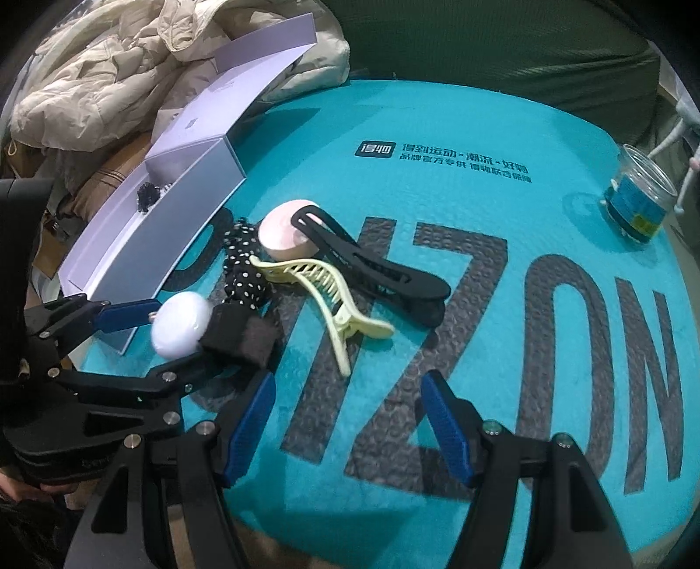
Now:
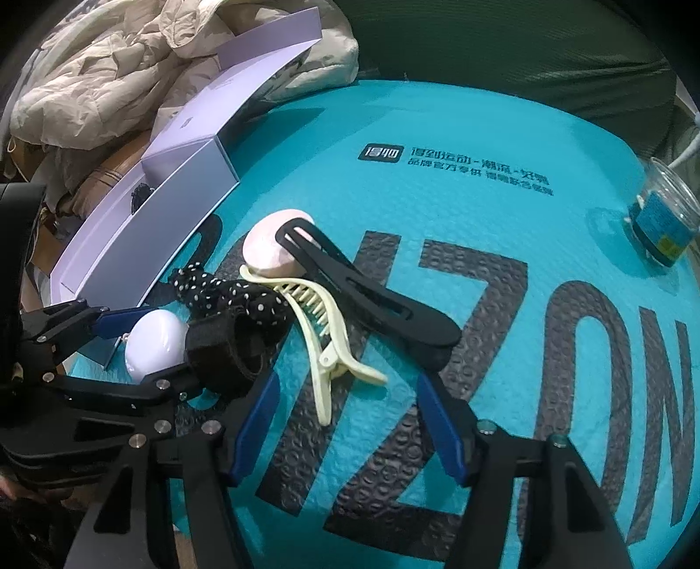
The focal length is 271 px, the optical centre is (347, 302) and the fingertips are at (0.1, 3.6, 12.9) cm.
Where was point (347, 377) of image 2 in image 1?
[357, 336]
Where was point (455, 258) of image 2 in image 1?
[443, 237]
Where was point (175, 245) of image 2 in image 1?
[189, 236]
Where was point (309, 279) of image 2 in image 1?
[318, 257]
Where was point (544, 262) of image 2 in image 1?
[523, 239]
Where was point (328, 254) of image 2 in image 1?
[336, 234]
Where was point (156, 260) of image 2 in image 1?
[171, 252]
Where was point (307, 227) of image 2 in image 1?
[318, 212]
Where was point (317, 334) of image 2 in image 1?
[328, 303]
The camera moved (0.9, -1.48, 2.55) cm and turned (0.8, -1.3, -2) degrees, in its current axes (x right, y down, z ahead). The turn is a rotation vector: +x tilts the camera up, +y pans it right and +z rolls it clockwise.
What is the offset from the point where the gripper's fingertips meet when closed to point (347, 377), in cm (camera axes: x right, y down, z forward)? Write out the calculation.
Same point in image 1: (357, 336)
Lens distortion: small
With the camera's turn undone = (357, 336) rotated by (-0.8, 1.3, 2) degrees = (362, 340)
Shift in y = 340 - 377 = -37 px
Pixels from centre = 340 - 302 = 38 px
Depth = (focal length × move down - pixels from centre × move ahead) / shift = (271 × (-1.48) - 38 × 2.55) / (-37) = (-401.08 - 96.9) / (-37) = -497.98 / (-37) = 13.5 cm
Right of the camera = (x - centre x) × depth / focal length = (347 - 347) × 13.5 / 271 = 0.0 cm
Down from the camera = (y - centre y) × depth / focal length = (377 - 302) × 13.5 / 271 = 3.7 cm
From the fingertips = (right, down, depth) - fingertips = (0.0, 3.7, 13.5) - (0.1, 3.6, 12.9) = (-0.1, 0.1, 0.6) cm
Between the fingers? maybe
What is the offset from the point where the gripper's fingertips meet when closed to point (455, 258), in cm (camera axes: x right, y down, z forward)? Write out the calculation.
Same point in image 1: (443, 237)
Lens distortion: too large to triangulate
Depth by eye ≈ 15.7 cm
Right of the camera ≈ 6.7 cm
Down from the camera ≈ -2.8 cm
From the fingertips = (right, down, depth) - fingertips = (6.7, -2.8, 15.7) - (0.1, 3.6, 12.9) = (6.6, -6.4, 2.8) cm
Between the fingers? no
